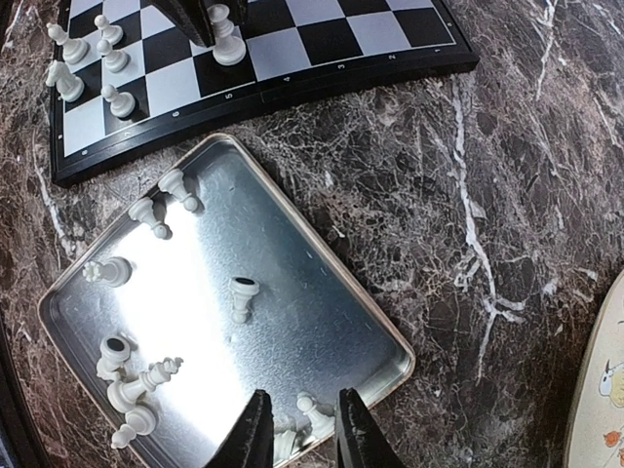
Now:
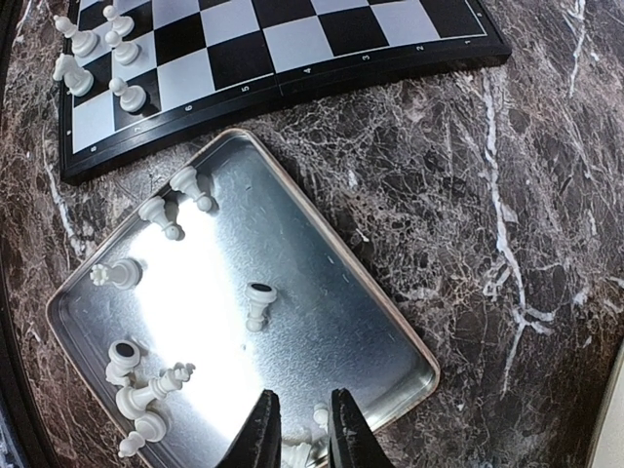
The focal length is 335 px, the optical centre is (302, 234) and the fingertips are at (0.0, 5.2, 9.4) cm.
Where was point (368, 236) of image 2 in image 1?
[343, 232]
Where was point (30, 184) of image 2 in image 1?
[21, 187]
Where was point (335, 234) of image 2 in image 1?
[313, 230]
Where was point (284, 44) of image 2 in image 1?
[265, 54]
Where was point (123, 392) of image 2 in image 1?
[114, 386]
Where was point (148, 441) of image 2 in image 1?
[138, 434]
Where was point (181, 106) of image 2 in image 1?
[169, 112]
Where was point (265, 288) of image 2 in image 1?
[248, 281]
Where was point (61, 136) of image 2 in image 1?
[53, 139]
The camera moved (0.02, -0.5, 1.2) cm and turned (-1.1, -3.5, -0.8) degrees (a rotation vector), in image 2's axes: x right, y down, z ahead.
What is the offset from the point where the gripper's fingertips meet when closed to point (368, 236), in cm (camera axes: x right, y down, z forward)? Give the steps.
Same point in image 1: (343, 232)
Lens distortion: small
Without the rotation = (343, 232) rotated by (1.1, 3.5, 0.8) degrees = (364, 226)
Parallax in y = 226 − 236 = -10 px
Pixels from centre = 226 − 234 = -8 px
Depth = (focal length × move down − pixels from centre × move ahead) ÷ parallax = (335 × (-0.5) − (-8) × 1.2) ÷ (-10) = (-167.5 − (-9.6)) ÷ (-10) = -157.9 ÷ (-10) = 15.8 cm
Right of the camera = (x − centre x) × depth ÷ focal length = (368 − 302) × 15.8 ÷ 335 = 3.1 cm
Down from the camera = (y − centre y) × depth ÷ focal length = (236 − 234) × 15.8 ÷ 335 = 0.1 cm
Offset = (right, down, depth) − fingertips = (3.1, 0.1, 15.8) − (0.0, 5.2, 9.4) = (3.1, -5.1, 6.4) cm
Would closing now pinch that exact spot? no
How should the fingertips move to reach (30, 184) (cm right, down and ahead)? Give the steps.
Same point in image 1: (21, 187)
Lens distortion: too large to triangulate
Depth by eye ≈ 18.4 cm
Right of the camera ≈ -19.6 cm
Down from the camera ≈ -3.6 cm
Offset = (right, down, depth) − fingertips = (-19.6, -3.6, 18.4) − (0.0, 5.2, 9.4) = (-19.6, -8.8, 9.0) cm
Would closing now pinch that exact spot? no
